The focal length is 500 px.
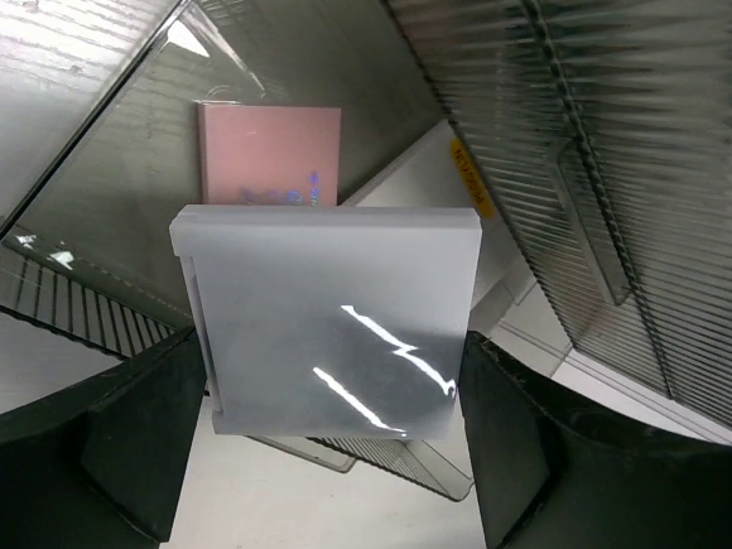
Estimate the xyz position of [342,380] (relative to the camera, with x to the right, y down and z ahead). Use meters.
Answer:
(-0.006, 0.029, 0.136)

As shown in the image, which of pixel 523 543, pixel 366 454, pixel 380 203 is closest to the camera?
pixel 523 543

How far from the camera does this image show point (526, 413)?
88 mm

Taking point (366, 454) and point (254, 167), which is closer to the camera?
point (254, 167)

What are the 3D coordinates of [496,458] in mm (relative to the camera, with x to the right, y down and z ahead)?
(28, 40, 106)

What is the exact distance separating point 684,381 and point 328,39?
192mm

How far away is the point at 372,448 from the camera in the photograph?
0.785 ft

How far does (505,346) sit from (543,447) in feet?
0.748

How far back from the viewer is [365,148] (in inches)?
8.68

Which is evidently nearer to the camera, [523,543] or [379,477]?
[523,543]

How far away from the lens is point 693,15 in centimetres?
8.5

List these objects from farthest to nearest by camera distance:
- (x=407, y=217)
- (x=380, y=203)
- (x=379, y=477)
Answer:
1. (x=379, y=477)
2. (x=380, y=203)
3. (x=407, y=217)

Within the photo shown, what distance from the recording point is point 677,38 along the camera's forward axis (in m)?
0.090

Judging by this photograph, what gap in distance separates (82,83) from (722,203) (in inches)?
7.16

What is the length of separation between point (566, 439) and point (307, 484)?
22.1 cm

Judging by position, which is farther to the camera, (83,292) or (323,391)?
(83,292)

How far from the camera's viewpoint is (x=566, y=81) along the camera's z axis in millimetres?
116

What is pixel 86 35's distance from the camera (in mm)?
153

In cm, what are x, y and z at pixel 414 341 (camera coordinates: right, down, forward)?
(1.3, 1.8, 13.0)

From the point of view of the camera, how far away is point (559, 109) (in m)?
0.125

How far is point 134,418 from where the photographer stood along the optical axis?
3.77 inches

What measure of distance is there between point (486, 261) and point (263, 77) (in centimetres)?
12.6
